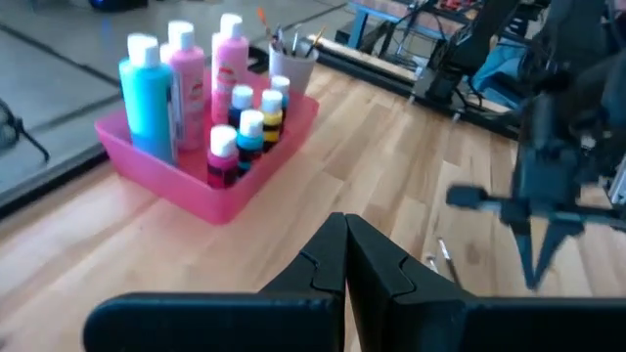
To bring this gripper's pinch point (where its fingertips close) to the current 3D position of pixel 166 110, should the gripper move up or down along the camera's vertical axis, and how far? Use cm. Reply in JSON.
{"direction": "up", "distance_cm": 9.3}

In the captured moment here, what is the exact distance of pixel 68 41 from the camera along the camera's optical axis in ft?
7.74

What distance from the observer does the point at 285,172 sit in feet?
1.51

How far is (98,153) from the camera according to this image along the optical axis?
0.40 m

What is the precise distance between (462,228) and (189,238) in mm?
363

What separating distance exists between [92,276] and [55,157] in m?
1.59

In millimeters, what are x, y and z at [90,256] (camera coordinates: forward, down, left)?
(307, 77, 220)

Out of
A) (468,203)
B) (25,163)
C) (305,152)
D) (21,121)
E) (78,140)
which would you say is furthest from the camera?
(78,140)

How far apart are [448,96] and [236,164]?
559 mm

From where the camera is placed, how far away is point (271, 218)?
391mm

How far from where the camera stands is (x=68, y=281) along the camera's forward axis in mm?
286

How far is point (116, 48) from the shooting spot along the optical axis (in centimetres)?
243.8

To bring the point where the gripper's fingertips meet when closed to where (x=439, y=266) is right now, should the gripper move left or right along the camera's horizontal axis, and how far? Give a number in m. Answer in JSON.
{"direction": "right", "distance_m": 0.145}

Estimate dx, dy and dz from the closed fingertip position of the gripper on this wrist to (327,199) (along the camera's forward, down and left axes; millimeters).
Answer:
(328, 11, -7)

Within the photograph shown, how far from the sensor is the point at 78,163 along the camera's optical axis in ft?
1.23

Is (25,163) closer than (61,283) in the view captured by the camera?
No

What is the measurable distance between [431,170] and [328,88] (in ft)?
0.97

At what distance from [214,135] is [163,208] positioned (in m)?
0.11

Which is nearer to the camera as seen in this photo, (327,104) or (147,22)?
(327,104)

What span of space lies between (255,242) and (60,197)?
8.79 inches

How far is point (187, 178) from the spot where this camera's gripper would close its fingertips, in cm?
25.9

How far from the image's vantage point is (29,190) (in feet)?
1.09

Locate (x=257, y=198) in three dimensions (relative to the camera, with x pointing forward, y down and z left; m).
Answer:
(0.411, 0.025, 0.074)

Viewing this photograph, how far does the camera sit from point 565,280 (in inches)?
16.45

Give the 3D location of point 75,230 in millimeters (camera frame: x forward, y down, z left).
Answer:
(324, 54, 247)

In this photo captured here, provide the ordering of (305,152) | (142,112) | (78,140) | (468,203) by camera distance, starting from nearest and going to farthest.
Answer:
(142,112)
(468,203)
(305,152)
(78,140)

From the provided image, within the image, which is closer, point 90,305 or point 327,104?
point 90,305
